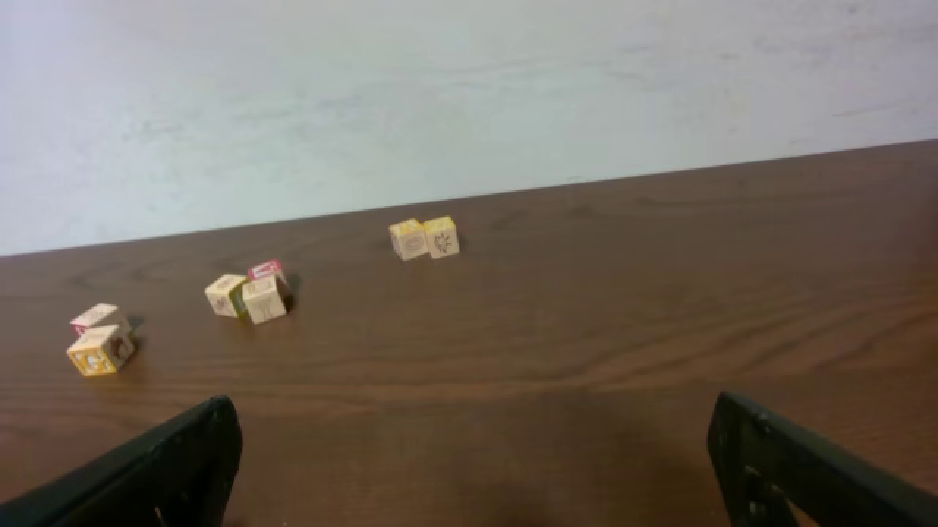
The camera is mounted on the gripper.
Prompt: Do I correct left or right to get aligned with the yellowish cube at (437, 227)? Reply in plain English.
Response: In this image, the yellowish cube at (437, 227) sits on the gripper's left.

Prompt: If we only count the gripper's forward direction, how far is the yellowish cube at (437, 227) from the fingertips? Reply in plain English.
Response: Ignoring sideways offset, the yellowish cube at (437, 227) is ahead of the fingertips along the tool axis by 0.372 metres.

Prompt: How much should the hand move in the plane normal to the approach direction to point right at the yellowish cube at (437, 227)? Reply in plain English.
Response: To center the yellowish cube at (437, 227) on the tool axis, the gripper moves 0.030 metres left and 0.094 metres down.

